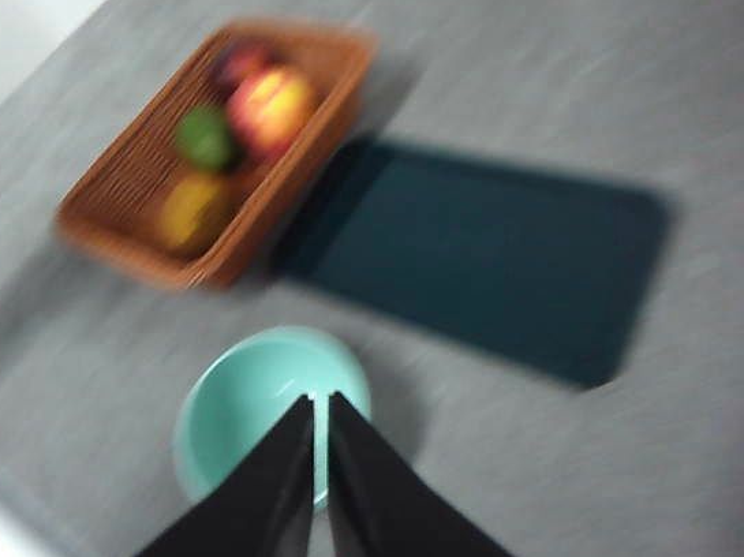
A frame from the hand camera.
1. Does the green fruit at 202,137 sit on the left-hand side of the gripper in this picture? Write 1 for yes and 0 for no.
1
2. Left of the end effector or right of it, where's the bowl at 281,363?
left
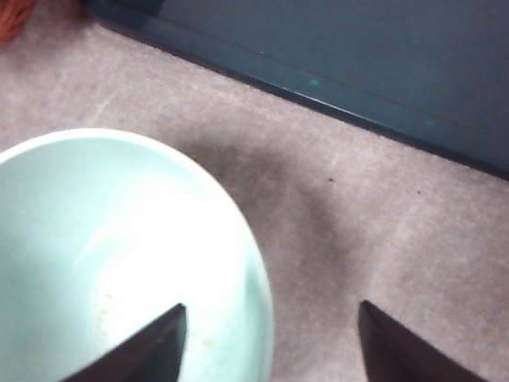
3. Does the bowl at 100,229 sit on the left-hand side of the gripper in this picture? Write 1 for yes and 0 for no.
1
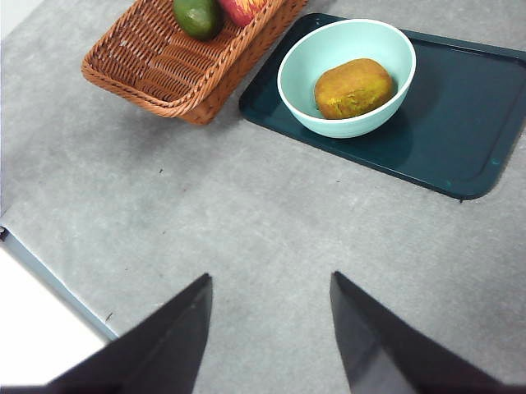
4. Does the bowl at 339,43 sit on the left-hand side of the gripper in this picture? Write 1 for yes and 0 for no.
0
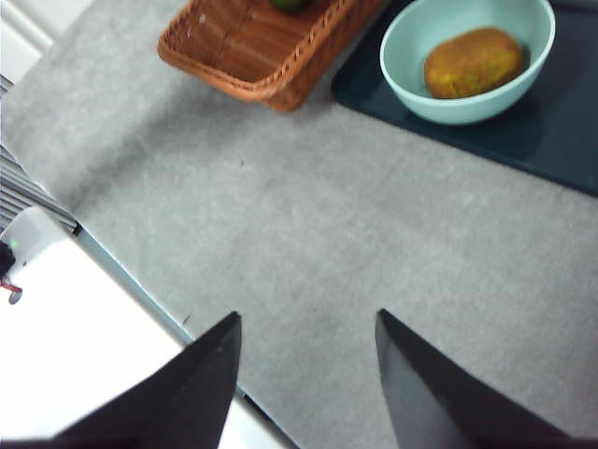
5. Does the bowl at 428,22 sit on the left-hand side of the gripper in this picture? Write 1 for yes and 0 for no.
0
